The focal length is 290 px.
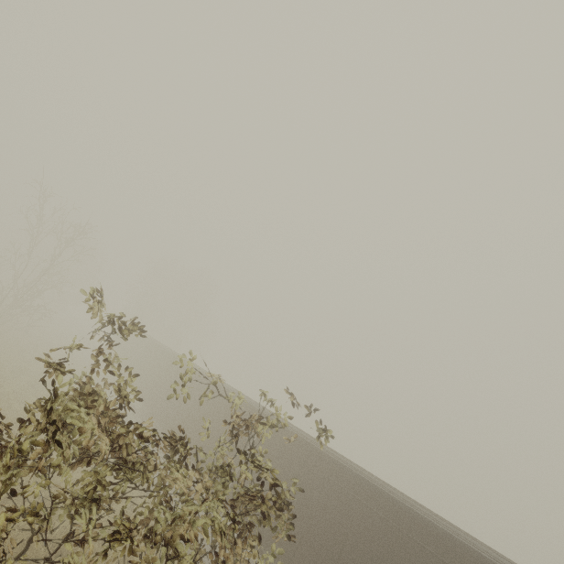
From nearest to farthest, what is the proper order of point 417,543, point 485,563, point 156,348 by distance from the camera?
point 485,563, point 417,543, point 156,348

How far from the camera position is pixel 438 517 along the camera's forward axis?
8.51 m

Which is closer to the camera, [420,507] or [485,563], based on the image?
[485,563]

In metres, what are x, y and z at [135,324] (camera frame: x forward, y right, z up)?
(4.80, -2.37, -0.70)

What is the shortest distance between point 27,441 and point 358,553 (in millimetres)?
9541

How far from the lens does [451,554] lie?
23.8ft

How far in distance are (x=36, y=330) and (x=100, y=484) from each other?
33451 millimetres

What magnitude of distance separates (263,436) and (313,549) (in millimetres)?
7098

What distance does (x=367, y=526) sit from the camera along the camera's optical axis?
8.61 meters

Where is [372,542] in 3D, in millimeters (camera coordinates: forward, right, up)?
(8318, 2554, -7387)

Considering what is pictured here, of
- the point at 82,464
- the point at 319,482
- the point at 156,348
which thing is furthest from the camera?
the point at 156,348

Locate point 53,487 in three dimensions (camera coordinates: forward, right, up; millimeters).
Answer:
(9814, -7515, -6775)

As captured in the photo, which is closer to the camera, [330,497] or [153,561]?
[153,561]

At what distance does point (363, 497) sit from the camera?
29.9ft

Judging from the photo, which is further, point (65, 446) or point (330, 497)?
point (330, 497)

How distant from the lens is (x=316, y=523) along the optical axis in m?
9.46

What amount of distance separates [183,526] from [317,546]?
8308mm

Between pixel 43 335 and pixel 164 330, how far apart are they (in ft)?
53.4

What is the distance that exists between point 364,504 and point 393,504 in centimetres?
89

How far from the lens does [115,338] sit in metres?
32.3

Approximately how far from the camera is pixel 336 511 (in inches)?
368

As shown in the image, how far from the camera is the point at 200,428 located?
15.4 metres
